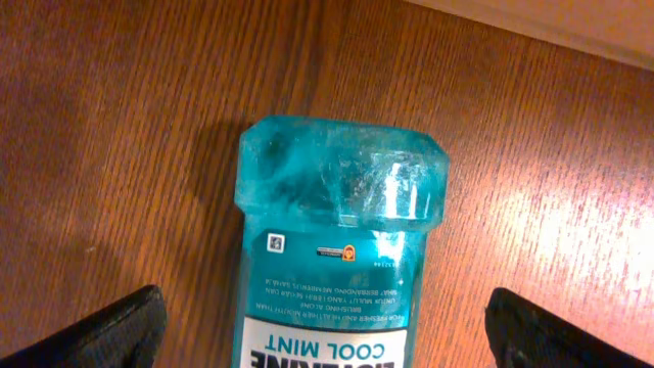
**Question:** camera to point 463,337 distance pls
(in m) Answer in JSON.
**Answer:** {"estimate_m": 0.148}

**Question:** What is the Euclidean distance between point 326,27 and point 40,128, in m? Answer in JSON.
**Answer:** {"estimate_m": 0.129}

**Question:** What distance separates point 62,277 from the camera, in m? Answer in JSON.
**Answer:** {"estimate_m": 0.139}

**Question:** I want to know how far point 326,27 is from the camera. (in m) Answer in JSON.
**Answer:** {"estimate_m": 0.143}

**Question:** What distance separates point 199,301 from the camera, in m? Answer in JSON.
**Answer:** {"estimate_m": 0.142}

